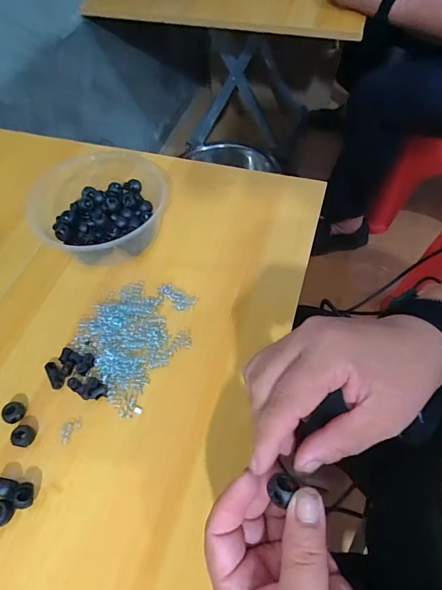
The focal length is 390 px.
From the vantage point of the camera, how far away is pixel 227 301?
1.276ft

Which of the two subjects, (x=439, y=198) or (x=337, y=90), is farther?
(x=337, y=90)

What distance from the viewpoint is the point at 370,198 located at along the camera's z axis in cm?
96.0

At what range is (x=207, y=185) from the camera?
48.4 cm

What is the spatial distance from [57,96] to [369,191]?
72.9cm

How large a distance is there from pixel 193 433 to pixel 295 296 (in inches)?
6.53

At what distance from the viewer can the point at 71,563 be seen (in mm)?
275

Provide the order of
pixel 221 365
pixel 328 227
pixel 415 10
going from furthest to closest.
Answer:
1. pixel 328 227
2. pixel 415 10
3. pixel 221 365

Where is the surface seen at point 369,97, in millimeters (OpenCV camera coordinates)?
(282, -374, 740)

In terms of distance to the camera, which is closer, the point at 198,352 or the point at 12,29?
the point at 198,352

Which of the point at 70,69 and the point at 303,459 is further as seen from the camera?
the point at 70,69

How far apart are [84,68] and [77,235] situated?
0.620 meters

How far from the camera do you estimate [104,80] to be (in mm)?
933

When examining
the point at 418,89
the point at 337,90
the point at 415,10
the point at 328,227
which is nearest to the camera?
the point at 415,10

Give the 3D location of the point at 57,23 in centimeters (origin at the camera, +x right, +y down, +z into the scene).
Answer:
(-30.7, -51.0, 73.4)

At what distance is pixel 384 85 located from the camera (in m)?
0.711

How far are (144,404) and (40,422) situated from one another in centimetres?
8.8

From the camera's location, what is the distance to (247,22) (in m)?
0.729

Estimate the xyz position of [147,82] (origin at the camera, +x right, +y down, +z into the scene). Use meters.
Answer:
(-0.206, -0.594, 1.092)

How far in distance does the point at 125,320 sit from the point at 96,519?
16.6 centimetres

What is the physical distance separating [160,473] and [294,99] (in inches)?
52.08

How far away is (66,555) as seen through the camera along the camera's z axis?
278 mm

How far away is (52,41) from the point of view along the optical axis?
29.14 inches
